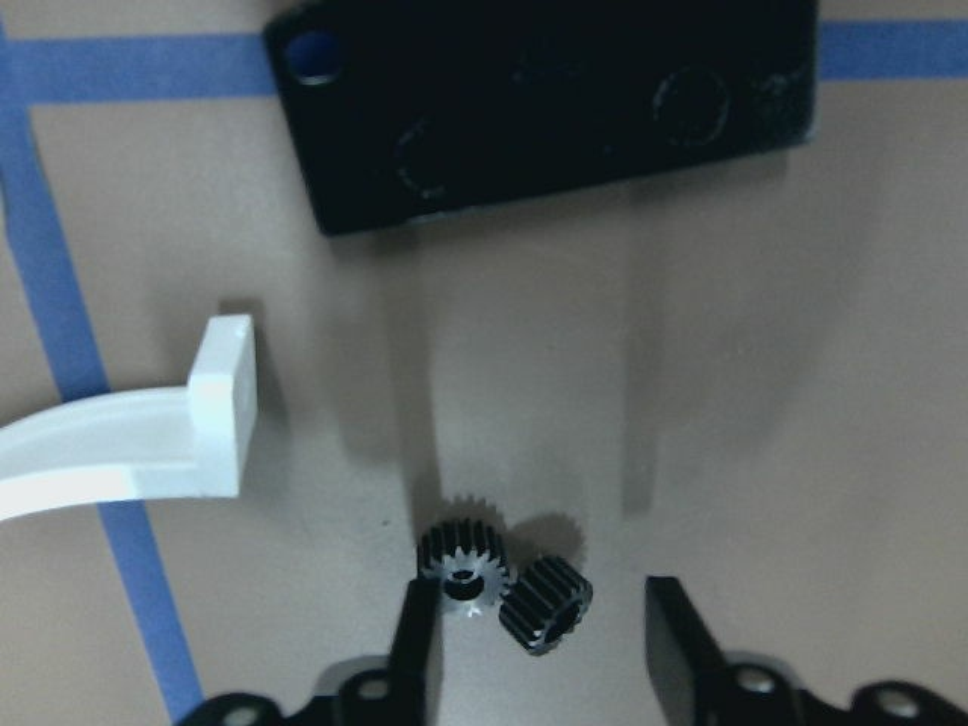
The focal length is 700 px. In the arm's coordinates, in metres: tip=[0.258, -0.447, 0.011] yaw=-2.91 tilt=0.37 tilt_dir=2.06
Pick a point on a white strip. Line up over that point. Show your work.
White strip: pixel (168, 439)
Spot straight below the gripper: (536, 590)
Offset right in the image ≈ -0.072 m
Offset up in the image ≈ 0.054 m
Image right, in the arm's axes = (cos(yaw), sin(yaw)) = (cos(-2.91), sin(-2.91)) = (-0.973, -0.230)
Image up, in the arm's axes = (-sin(yaw), cos(yaw)) = (0.230, -0.973)
Move = offset right · image right + offset up · image up = -0.072 · (-0.973, -0.230) + 0.054 · (0.230, -0.973) = (0.082, -0.036) m
New position = tip + move = (0.258, -0.447) + (0.082, -0.036) = (0.340, -0.483) m
Length of the move = √(0.082² + (-0.036)²) = 0.090 m
Lined up to begin with (within 0.02 m)? 0.090 ≥ 0.02, so no
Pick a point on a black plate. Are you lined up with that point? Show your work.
Black plate: pixel (545, 106)
Spot straight below the gripper: (536, 590)
Offset right in the image ≈ -0.002 m
Offset up in the image ≈ 0.110 m
Image right, in the arm's axes = (cos(yaw), sin(yaw)) = (cos(-2.91), sin(-2.91)) = (-0.973, -0.230)
Image up, in the arm's axes = (-sin(yaw), cos(yaw)) = (0.230, -0.973)
Move = offset right · image right + offset up · image up = -0.002 · (-0.973, -0.230) + 0.110 · (0.230, -0.973) = (0.027, -0.107) m
New position = tip + move = (0.258, -0.447) + (0.027, -0.107) = (0.285, -0.554) m
Length of the move = √(0.027² + (-0.107)²) = 0.110 m
Lined up (within 0.02 m)? 0.110 ≥ 0.02, so no
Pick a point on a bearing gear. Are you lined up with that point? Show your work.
Bearing gear: pixel (465, 555)
Spot straight below the gripper: (536, 590)
Offset right in the image ≈ -0.017 m
Offset up in the image ≈ 0.012 m
Image right, in the arm's axes = (cos(yaw), sin(yaw)) = (cos(-2.91), sin(-2.91)) = (-0.973, -0.230)
Image up, in the arm's axes = (-sin(yaw), cos(yaw)) = (0.230, -0.973)
Move = offset right · image right + offset up · image up = -0.017 · (-0.973, -0.230) + 0.012 · (0.230, -0.973) = (0.019, -0.008) m
New position = tip + move = (0.258, -0.447) + (0.019, -0.008) = (0.277, -0.455) m
Length of the move = √(0.019² + (-0.008)²) = 0.021 m
Lined up (within 0.02 m)? 0.021 ≥ 0.02, so no
